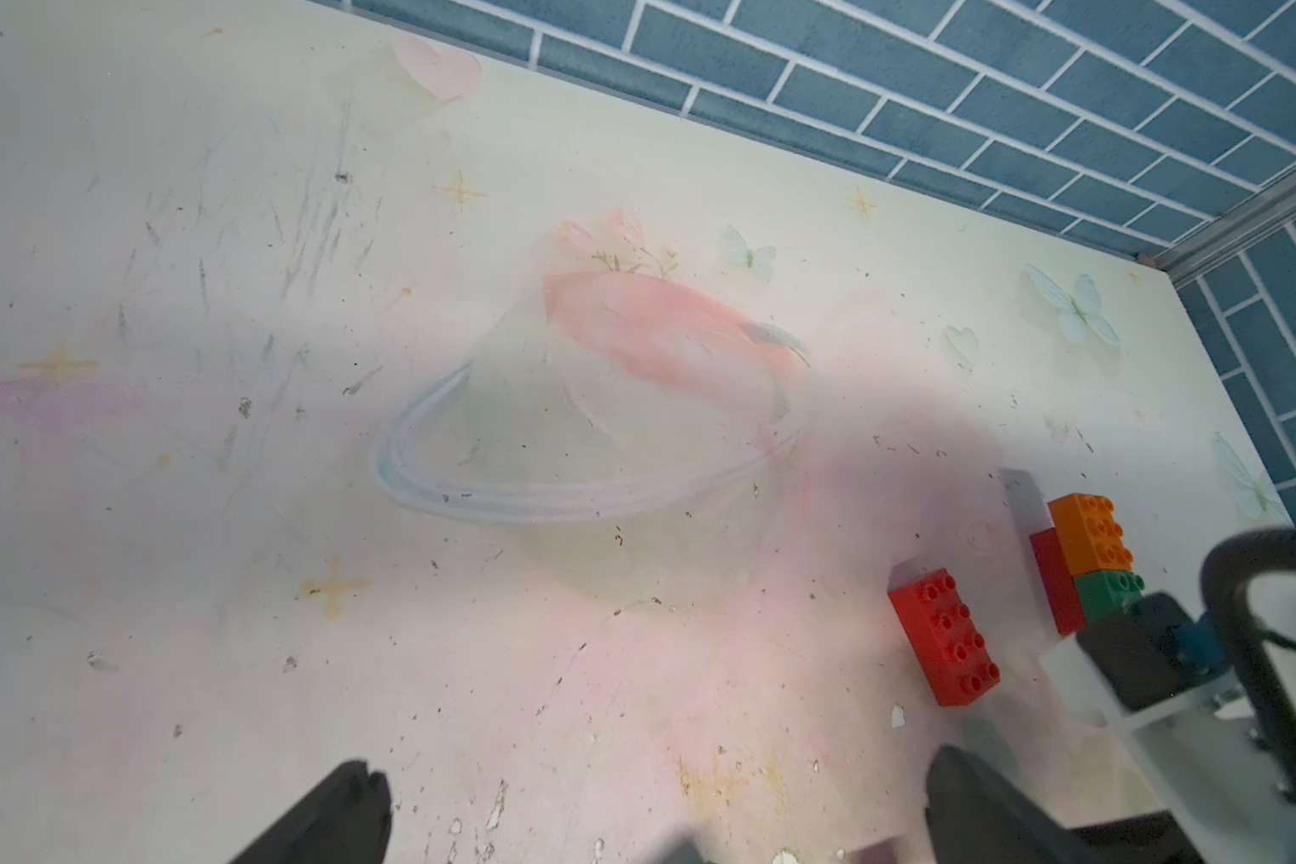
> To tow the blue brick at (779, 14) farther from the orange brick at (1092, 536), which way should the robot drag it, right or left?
Left
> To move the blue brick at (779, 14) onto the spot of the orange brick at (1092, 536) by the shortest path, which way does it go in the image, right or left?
Right
